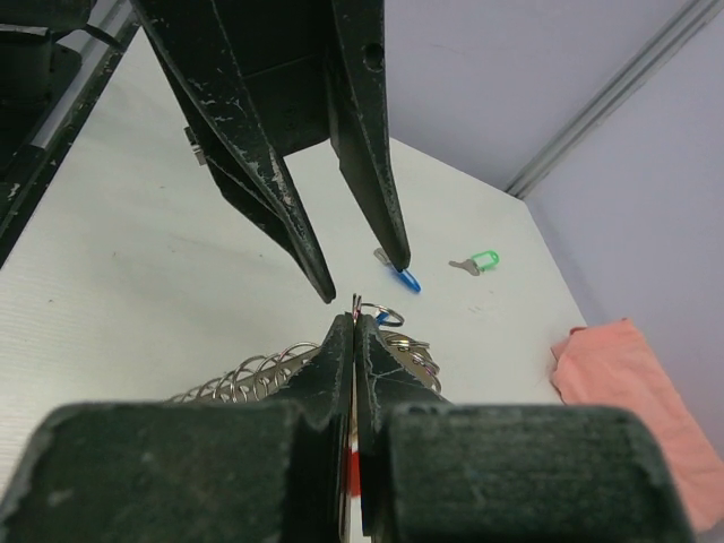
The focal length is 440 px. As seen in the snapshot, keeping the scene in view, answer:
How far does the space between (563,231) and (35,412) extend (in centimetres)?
78.1

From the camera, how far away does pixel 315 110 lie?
19.3 centimetres

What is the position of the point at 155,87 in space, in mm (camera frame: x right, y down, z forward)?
(-229, -205, 485)

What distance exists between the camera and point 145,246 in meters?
0.352

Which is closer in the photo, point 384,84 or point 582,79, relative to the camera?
point 384,84

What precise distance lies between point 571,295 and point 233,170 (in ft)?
2.168

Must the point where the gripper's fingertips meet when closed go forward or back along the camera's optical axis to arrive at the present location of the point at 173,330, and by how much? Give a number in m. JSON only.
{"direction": "forward", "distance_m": 0.170}

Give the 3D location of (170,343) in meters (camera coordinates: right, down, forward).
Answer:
(-0.136, 0.050, 0.312)

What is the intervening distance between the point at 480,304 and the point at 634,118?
453 millimetres

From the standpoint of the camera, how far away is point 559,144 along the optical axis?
0.816 metres

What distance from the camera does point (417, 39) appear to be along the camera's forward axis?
662mm

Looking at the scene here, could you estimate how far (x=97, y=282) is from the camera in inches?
12.31

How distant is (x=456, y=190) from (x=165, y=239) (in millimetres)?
490

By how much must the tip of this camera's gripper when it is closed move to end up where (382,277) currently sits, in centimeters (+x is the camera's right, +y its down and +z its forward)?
(2.5, -1.2, 33.5)

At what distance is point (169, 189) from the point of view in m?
0.402

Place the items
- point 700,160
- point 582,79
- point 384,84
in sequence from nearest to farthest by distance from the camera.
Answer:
point 384,84 < point 700,160 < point 582,79

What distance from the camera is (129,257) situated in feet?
1.110

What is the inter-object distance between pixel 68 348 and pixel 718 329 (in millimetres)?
681

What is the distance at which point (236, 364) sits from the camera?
0.329 metres

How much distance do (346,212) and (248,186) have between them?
0.355 metres

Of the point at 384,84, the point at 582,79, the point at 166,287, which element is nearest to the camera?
the point at 384,84

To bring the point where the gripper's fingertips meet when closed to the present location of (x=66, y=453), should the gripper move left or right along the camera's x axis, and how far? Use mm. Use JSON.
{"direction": "left", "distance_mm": 20}

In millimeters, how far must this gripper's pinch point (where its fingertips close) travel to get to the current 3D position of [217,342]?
215

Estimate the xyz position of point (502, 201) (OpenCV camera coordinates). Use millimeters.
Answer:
(254, -128, 796)

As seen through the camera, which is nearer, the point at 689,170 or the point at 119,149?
the point at 119,149

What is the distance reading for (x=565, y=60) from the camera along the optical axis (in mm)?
711

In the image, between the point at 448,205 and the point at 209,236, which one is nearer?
the point at 209,236
